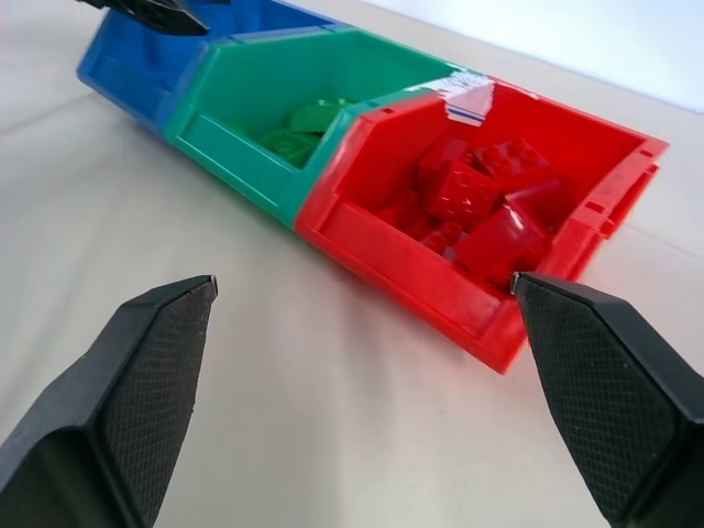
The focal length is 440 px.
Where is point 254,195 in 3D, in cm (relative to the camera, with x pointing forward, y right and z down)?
(24.2, -5.0, -3.7)

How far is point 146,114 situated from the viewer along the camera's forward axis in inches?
11.02

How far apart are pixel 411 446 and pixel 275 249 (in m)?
0.129

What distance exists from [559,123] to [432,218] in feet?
0.372

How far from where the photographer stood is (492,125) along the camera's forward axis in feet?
0.995

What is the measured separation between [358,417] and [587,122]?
0.230 meters

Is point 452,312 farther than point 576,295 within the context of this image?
Yes

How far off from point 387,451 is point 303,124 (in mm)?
239

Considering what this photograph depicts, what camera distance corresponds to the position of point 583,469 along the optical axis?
0.075 metres

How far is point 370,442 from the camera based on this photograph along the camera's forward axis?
16.6 cm

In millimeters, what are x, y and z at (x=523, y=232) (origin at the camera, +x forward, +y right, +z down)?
(182, 74, -12)

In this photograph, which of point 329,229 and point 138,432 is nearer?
point 138,432

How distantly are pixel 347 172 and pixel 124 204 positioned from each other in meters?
0.142

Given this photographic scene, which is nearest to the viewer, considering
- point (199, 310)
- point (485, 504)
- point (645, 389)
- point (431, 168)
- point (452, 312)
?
point (645, 389)

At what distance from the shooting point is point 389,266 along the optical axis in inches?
8.24

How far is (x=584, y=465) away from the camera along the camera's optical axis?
74 millimetres

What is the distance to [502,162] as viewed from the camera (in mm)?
259

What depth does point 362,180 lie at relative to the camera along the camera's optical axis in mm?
230

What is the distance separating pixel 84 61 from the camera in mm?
321

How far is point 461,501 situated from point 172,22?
325mm

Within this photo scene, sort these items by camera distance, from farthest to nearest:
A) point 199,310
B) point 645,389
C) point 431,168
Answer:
point 431,168 → point 199,310 → point 645,389

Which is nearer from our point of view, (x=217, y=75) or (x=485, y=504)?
(x=485, y=504)

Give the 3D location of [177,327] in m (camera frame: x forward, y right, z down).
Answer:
(0.079, -0.031, 0.012)
